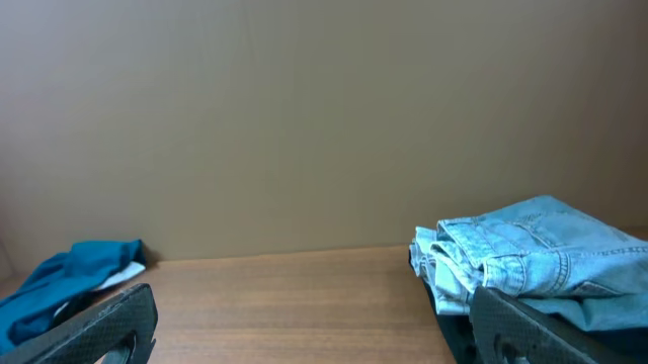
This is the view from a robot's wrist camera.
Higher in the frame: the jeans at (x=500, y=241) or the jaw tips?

In the frame, the jeans at (x=500, y=241) appears higher than the jaw tips.

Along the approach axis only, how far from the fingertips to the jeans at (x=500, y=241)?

28.8 cm from the fingertips.

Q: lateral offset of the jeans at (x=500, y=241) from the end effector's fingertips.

I'd say 23.5 cm right.

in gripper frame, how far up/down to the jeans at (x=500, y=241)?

It's 17.9 cm down in the gripper's frame.

